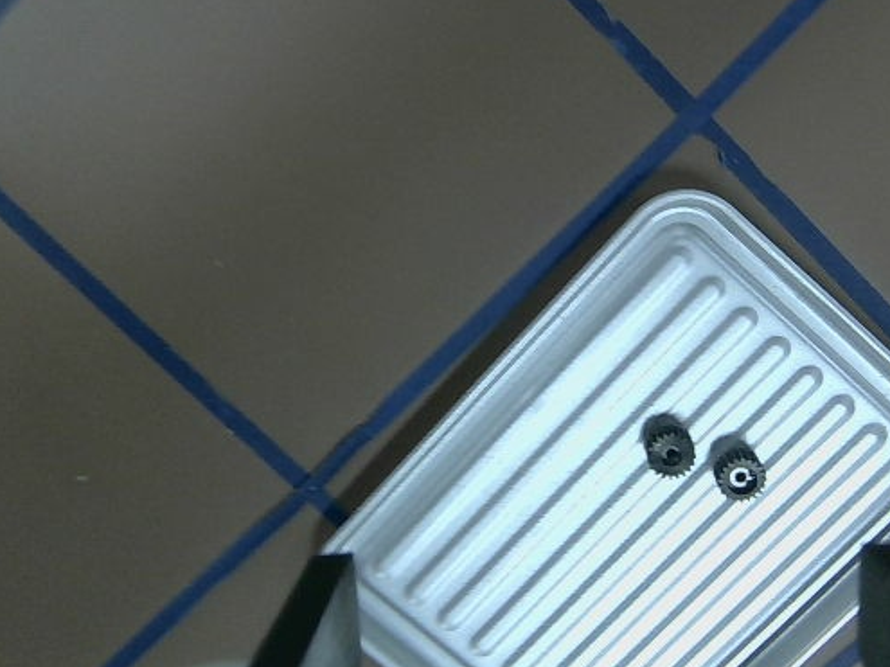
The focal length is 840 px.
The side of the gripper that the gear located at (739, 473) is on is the right.
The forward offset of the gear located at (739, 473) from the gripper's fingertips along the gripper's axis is 21 centimeters.
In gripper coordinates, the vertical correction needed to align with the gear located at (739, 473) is 6 centimeters down.
